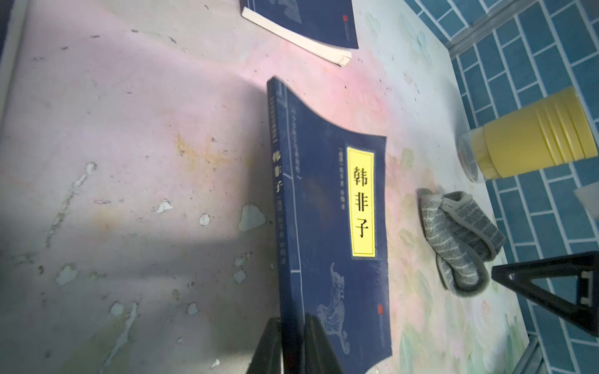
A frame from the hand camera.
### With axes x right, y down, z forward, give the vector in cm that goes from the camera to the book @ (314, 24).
2.3, -17.1, 21.8

